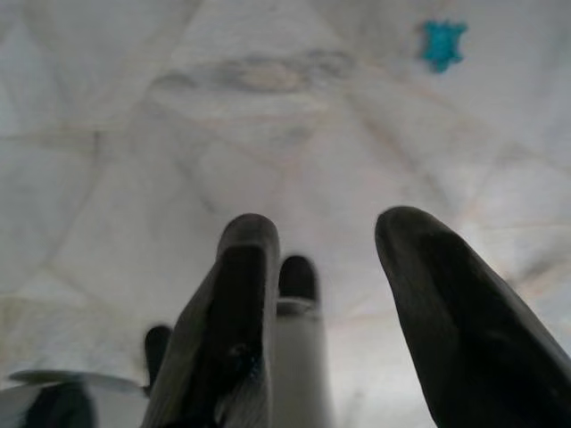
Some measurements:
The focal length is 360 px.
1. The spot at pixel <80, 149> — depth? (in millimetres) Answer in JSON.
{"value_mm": 706}
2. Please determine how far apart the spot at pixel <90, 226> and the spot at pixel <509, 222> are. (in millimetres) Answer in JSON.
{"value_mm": 755}
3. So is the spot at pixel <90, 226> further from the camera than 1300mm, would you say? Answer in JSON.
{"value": false}
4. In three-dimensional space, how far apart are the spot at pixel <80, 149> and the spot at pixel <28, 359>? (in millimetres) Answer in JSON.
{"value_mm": 406}
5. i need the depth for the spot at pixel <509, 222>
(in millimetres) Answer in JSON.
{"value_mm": 619}
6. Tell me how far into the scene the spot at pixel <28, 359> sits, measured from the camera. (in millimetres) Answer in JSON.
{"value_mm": 672}
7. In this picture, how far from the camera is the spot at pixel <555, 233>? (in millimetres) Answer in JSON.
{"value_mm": 613}
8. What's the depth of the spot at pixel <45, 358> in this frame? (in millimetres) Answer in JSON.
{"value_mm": 670}
